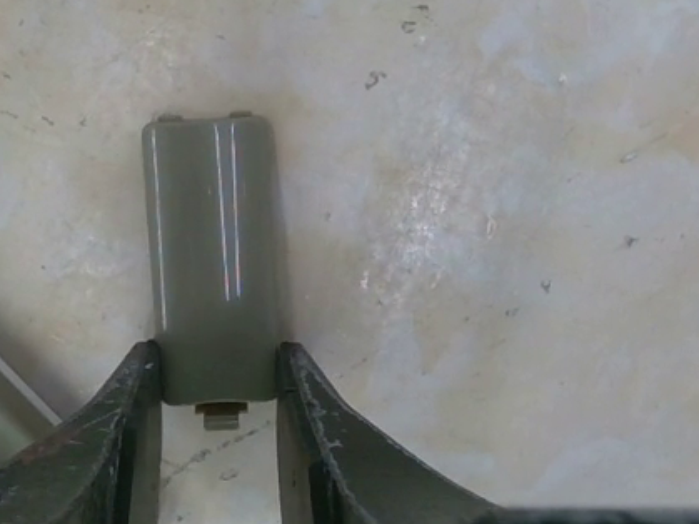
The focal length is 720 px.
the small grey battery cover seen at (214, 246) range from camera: 5 inches
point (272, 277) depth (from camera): 6 inches
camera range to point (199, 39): 5 inches
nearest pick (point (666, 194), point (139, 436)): point (139, 436)
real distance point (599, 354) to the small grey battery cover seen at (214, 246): 3 inches
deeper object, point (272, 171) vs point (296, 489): point (272, 171)
